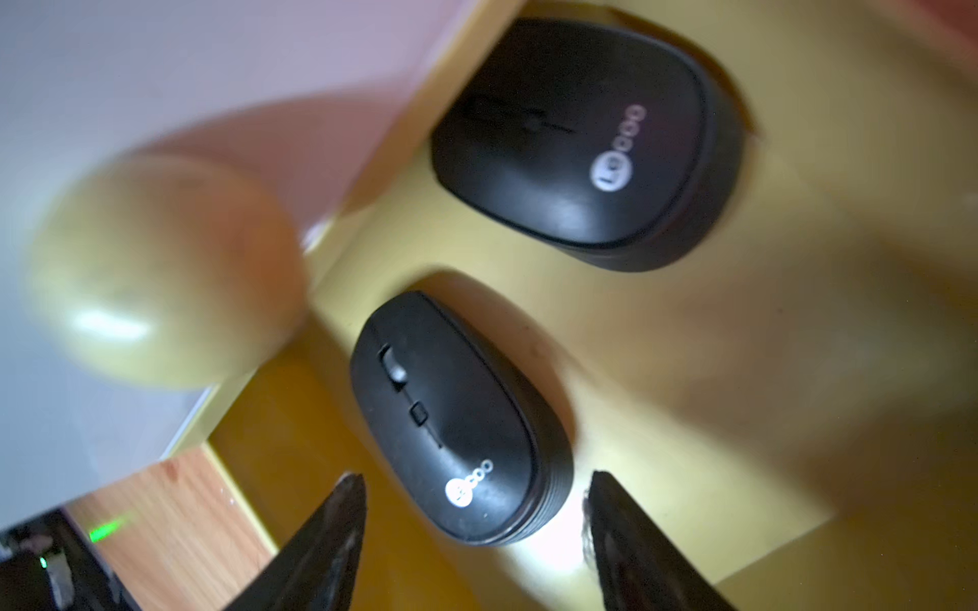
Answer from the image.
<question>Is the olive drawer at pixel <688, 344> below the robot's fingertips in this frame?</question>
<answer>No.</answer>
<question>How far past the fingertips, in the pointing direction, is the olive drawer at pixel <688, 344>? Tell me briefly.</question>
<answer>3.7 centimetres.</answer>
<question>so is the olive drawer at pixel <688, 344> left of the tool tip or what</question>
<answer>no</answer>
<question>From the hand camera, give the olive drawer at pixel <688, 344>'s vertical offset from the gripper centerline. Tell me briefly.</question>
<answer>Nudge it 2.3 centimetres up.</answer>
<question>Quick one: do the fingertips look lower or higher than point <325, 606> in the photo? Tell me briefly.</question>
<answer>In the photo, the fingertips appear higher than point <325, 606>.</answer>
